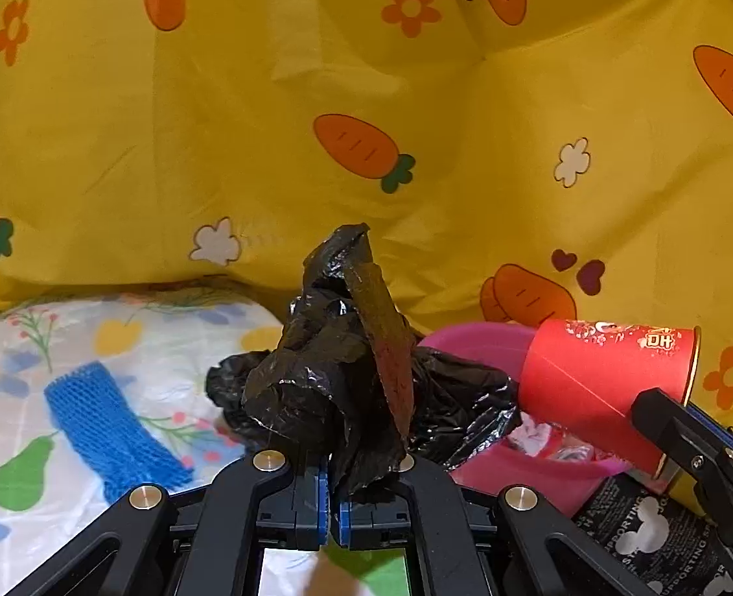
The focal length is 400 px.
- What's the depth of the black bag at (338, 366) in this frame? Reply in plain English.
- The distance between the camera and the black bag at (338, 366) comes out to 86 mm.
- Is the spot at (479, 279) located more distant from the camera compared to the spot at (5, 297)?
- yes
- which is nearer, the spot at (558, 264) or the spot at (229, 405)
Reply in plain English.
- Measured from the camera, the closer of the spot at (558, 264) and the spot at (229, 405) is the spot at (229, 405).
